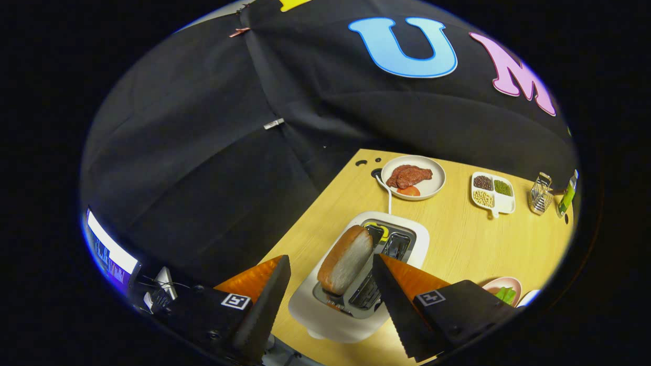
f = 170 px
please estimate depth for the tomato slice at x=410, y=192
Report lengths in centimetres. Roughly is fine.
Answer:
45
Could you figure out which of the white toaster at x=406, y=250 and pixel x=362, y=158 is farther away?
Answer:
pixel x=362, y=158
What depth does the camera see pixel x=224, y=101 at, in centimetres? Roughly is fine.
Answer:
53
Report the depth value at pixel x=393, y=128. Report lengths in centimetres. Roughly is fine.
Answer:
61
